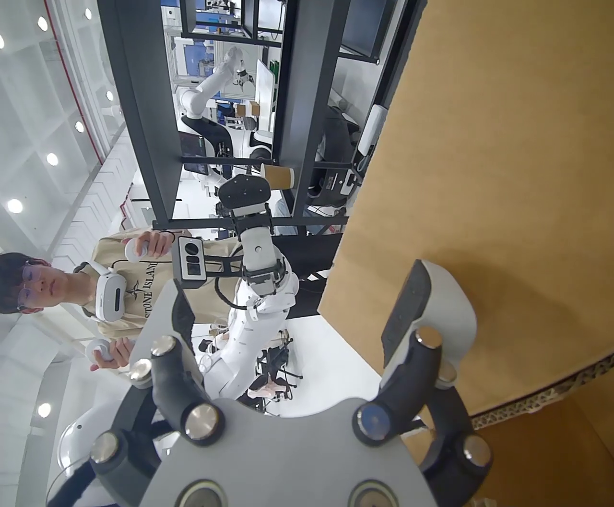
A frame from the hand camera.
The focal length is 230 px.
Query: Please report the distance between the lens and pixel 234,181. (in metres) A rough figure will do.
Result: 0.25 m.
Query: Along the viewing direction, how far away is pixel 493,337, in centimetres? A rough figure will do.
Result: 10 cm.
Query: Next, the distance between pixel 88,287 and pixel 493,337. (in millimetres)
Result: 986 mm.
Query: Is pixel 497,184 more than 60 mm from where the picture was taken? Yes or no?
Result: Yes.
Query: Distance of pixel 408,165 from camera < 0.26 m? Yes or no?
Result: Yes.
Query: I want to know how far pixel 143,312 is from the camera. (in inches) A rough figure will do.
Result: 29 in.
